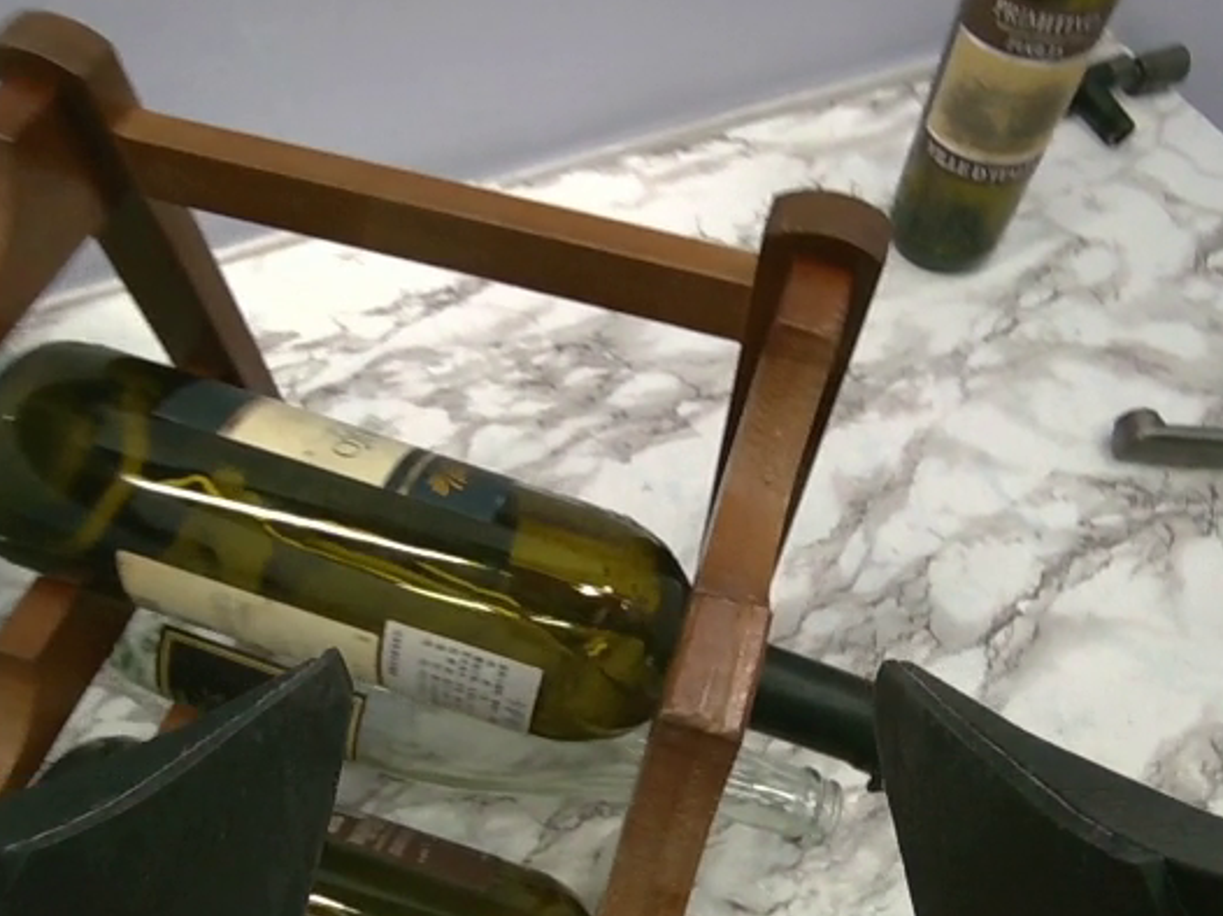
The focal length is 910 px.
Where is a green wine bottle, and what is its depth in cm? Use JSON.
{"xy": [1012, 61], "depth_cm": 45.1}
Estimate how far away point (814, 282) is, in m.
0.21
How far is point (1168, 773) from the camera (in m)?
0.43
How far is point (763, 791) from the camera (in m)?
0.39
